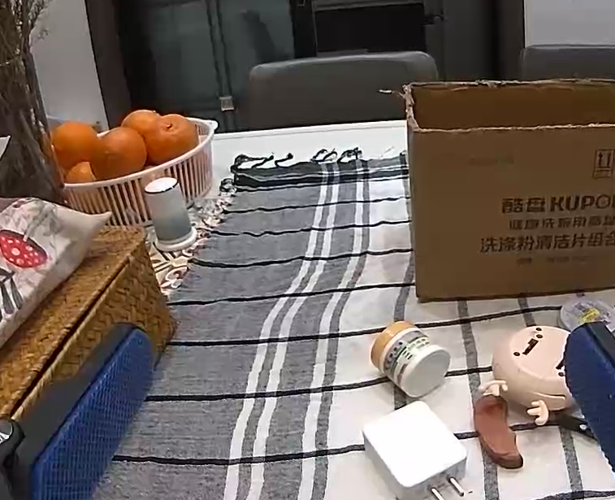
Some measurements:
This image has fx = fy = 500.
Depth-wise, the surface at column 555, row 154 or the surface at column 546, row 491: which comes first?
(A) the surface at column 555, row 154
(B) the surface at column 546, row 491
(B) the surface at column 546, row 491
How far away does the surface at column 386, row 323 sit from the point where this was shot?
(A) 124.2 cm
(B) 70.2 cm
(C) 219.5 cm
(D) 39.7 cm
(D) 39.7 cm
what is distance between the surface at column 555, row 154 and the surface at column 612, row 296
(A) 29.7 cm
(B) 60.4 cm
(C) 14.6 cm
(C) 14.6 cm
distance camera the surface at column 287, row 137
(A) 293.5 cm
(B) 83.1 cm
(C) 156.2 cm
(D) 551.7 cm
(B) 83.1 cm
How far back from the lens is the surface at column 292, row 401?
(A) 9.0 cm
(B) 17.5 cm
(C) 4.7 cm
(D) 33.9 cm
(D) 33.9 cm
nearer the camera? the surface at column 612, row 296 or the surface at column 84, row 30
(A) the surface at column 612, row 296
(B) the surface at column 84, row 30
(A) the surface at column 612, row 296
